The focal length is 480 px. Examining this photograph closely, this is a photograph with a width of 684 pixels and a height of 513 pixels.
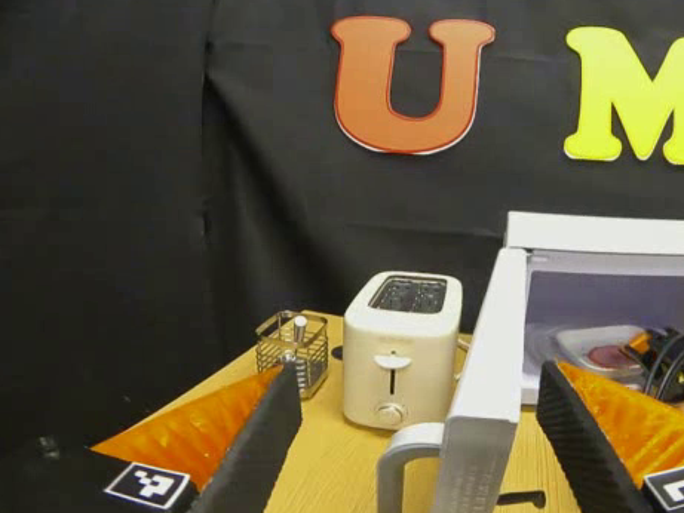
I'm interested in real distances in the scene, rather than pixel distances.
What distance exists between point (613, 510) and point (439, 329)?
1.250ft

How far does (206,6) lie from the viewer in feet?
2.517

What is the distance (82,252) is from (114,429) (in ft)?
1.320

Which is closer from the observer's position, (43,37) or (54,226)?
(43,37)

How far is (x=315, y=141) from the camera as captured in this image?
84.8 cm

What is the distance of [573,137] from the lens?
2.448ft

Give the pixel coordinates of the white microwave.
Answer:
(662,279)

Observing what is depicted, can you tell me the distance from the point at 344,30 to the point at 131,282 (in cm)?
65.6

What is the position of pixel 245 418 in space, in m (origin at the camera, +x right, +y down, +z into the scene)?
(-0.028, 0.052, 0.126)

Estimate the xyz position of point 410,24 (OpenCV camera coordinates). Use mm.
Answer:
(114, -482, 768)

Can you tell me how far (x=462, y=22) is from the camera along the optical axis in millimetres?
748

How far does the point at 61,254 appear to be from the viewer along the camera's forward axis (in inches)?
27.09

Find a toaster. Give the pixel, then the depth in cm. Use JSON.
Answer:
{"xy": [401, 349], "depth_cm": 45.7}

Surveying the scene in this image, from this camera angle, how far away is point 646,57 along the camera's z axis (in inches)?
26.41

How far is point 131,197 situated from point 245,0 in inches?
18.92

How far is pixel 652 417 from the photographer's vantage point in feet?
0.339

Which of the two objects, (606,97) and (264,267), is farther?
(264,267)

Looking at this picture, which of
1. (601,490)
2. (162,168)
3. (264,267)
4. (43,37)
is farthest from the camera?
(264,267)

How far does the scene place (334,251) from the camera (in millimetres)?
893
